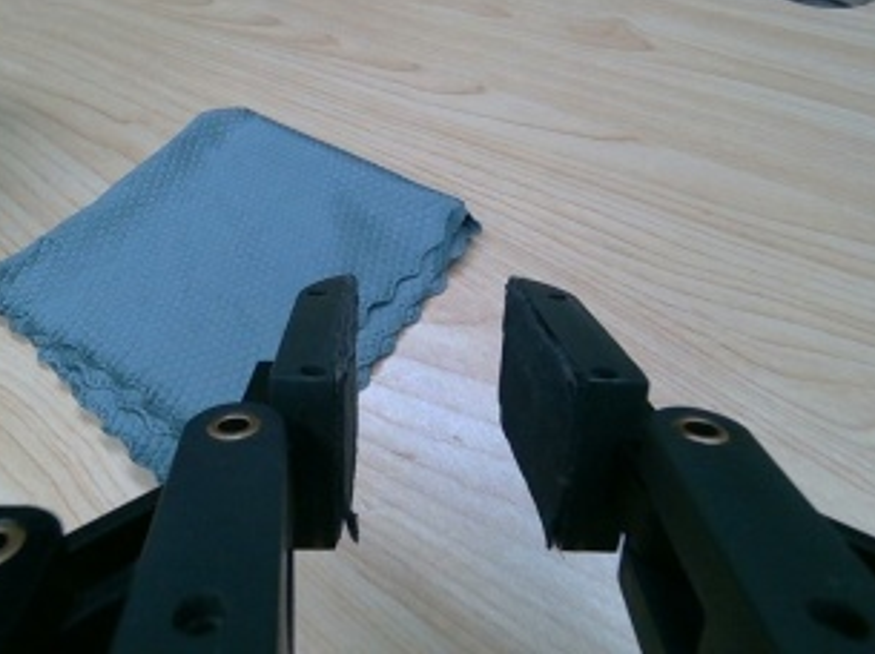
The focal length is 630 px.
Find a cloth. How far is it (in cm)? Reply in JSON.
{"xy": [147, 296], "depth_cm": 20.6}
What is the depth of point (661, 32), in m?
0.27
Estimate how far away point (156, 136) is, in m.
0.26
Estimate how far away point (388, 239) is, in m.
0.21
